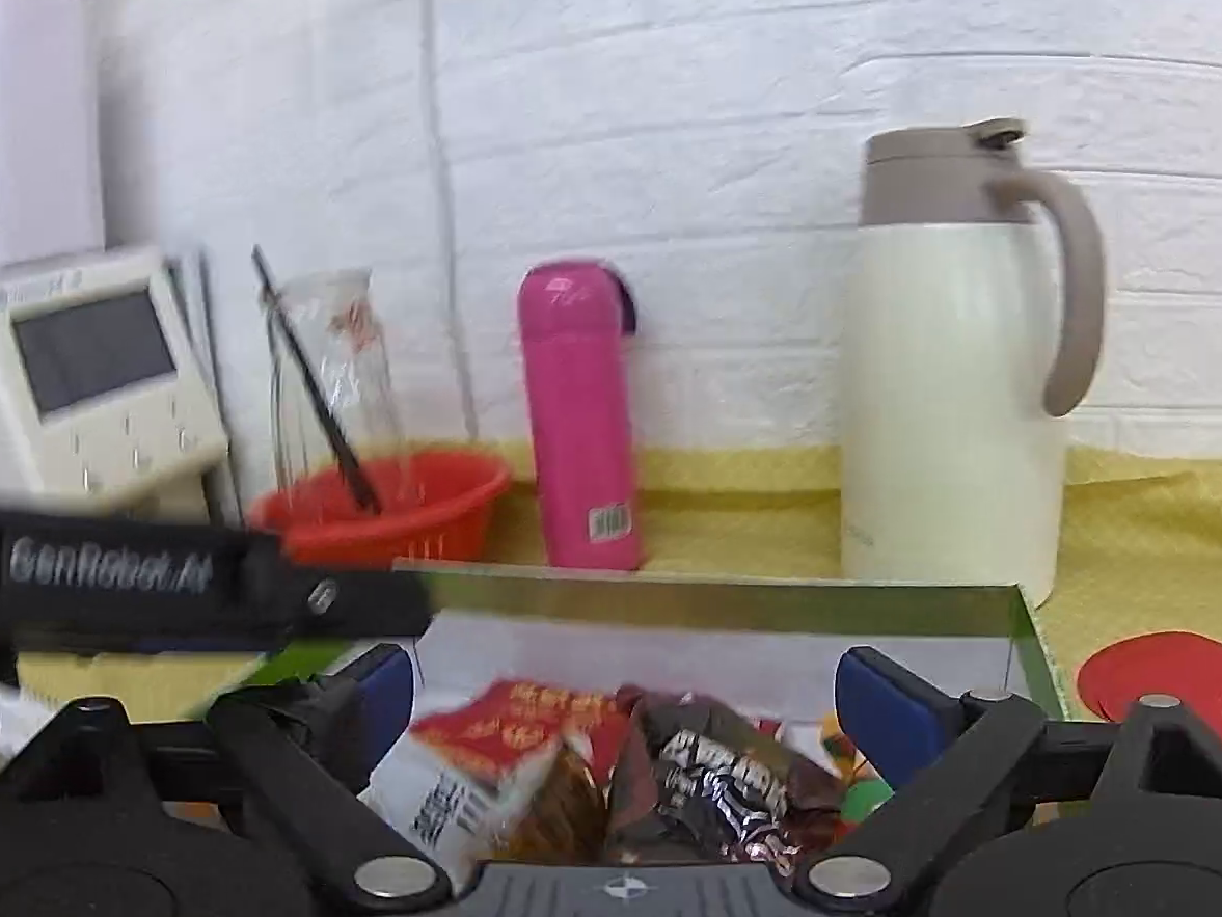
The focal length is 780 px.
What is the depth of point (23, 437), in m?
0.482
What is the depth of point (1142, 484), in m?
0.417
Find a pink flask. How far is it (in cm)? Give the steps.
Location: (575, 309)
Edges: (531, 416), (628, 414)
Size in the image = √((628 - 531)² + (416 - 414)²) = 97 px
True size ≈ 6.1 cm
Depth = focal length × true size / size in the image = 780 × 6.1 / 97 = 49.1 cm
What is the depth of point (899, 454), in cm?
38.4
